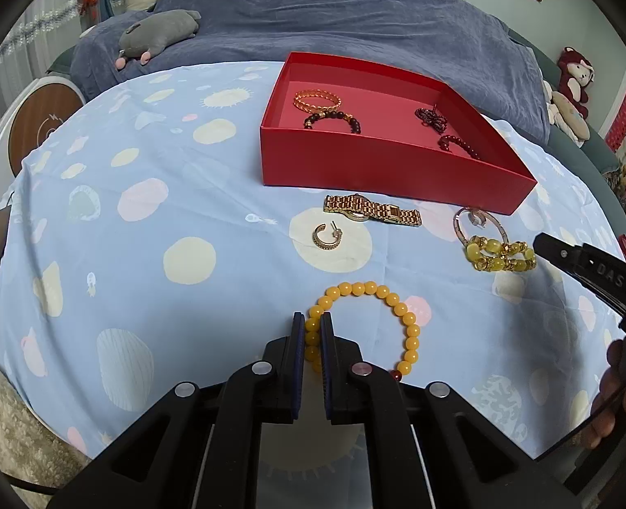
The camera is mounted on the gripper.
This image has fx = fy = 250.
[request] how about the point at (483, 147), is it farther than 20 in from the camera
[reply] no
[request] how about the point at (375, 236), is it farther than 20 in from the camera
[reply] no
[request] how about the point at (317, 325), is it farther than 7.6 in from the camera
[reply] no
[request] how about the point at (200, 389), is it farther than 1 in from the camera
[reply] yes
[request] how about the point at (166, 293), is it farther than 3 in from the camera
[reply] yes
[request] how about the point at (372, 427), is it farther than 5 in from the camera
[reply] no
